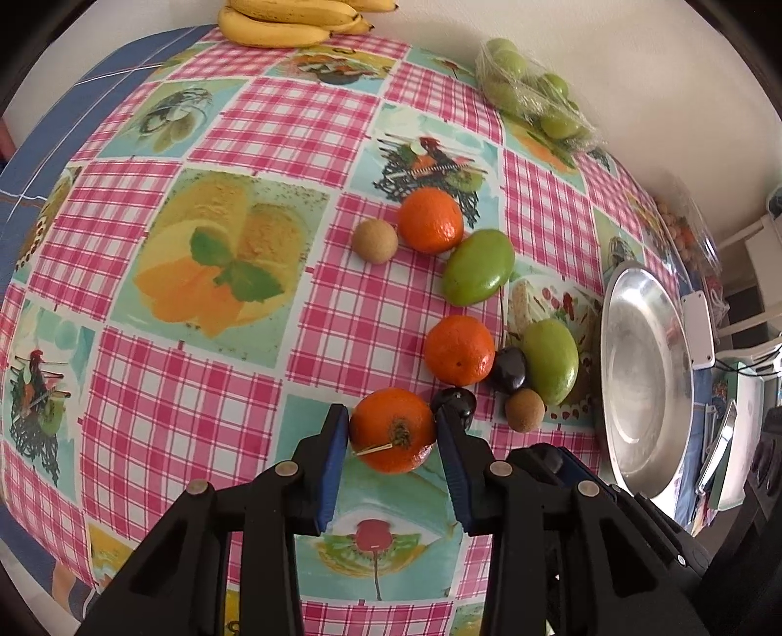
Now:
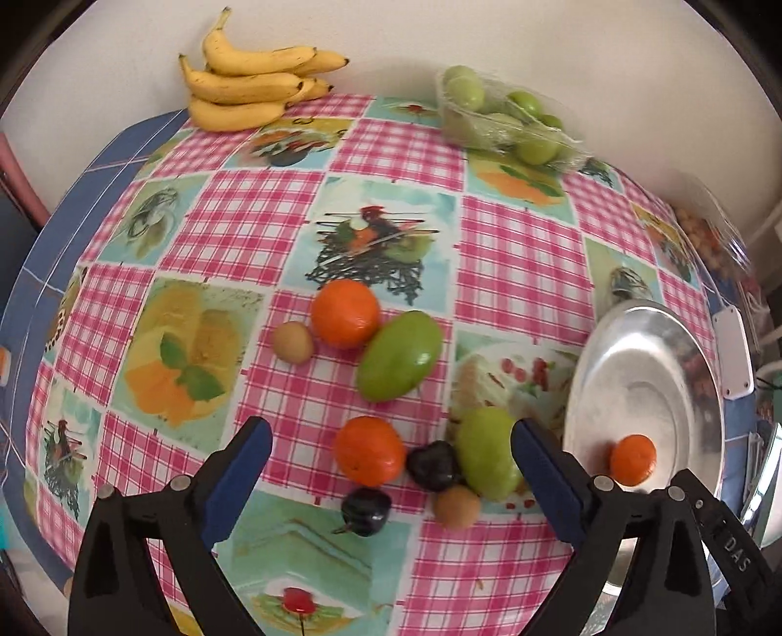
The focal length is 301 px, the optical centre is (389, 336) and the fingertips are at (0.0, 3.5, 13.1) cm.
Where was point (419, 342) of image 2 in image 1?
[503, 256]
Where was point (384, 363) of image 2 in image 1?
[477, 269]
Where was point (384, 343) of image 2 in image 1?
[476, 251]
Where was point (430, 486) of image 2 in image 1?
[507, 388]
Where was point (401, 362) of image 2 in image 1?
[491, 270]
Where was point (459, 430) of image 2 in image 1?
[522, 341]
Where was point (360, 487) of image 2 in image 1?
[448, 390]
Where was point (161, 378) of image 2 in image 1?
[191, 278]
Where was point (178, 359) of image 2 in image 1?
[217, 255]
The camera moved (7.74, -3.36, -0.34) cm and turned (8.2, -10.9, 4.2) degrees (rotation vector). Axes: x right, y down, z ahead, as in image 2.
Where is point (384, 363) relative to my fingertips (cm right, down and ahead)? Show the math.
In image 1: (477, 269)
Lens distortion: small
Corrected for the turn = (477, 269) rotated by (-8.2, 10.9, -4.2) degrees = (537, 301)
Shift in x = 537 - 384 = 153 px
Pixels from centre = 537 - 389 = 148 px
Depth = (focal length · move right - pixels from centre · move ahead) / shift = (301 · 7.74 - 148 · (-0.34)) / 153 = (2329.74 - (-50.32)) / 153 = 2380.06 / 153 = 15.6 cm
Right of the camera = (x - centre x) · depth / focal length = (384 - 389) · 15.6 / 301 = -0.3 cm
Down from the camera = (y - centre y) · depth / focal length = (363 - 336) · 15.6 / 301 = 1.4 cm
From the fingertips = (right, down, depth) - fingertips = (-0.3, 1.4, 15.6) - (0.0, 3.5, 13.1) = (-0.3, -2.1, 2.5) cm
Between the fingers? no
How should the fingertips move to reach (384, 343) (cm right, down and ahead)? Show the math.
In image 1: (476, 251)
Lens distortion: small
Corrected for the turn = (476, 251) rotated by (-8.2, 10.9, -4.2) degrees = (533, 283)
Shift in x = 533 - 384 = 149 px
Pixels from centre = 533 - 389 = 144 px
Depth = (focal length · move right - pixels from centre · move ahead) / shift = (301 · 7.74 - 144 · (-0.34)) / 149 = (2329.74 - (-48.96)) / 149 = 2378.7 / 149 = 16.0 cm
Right of the camera = (x - centre x) · depth / focal length = (384 - 389) · 16.0 / 301 = -0.3 cm
Down from the camera = (y - centre y) · depth / focal length = (343 - 336) · 16.0 / 301 = 0.4 cm
From the fingertips = (right, down, depth) - fingertips = (-0.3, 0.4, 16.0) - (0.0, 3.5, 13.1) = (-0.3, -3.1, 2.9) cm
Between the fingers? no
